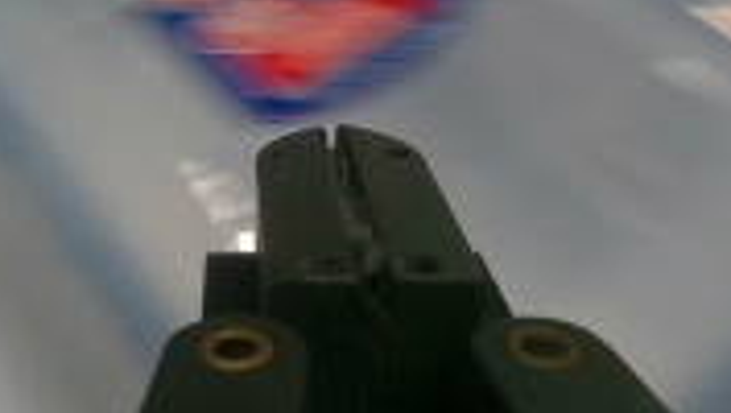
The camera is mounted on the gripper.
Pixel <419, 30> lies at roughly 26.2 centimetres from the camera.
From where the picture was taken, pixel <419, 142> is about 24.1 centimetres away.
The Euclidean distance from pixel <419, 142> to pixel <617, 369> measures 17.1 centimetres.
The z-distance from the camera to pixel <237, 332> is 7.4 centimetres.
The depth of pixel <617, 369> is 7.2 centimetres.
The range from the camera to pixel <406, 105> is 24.7 centimetres.
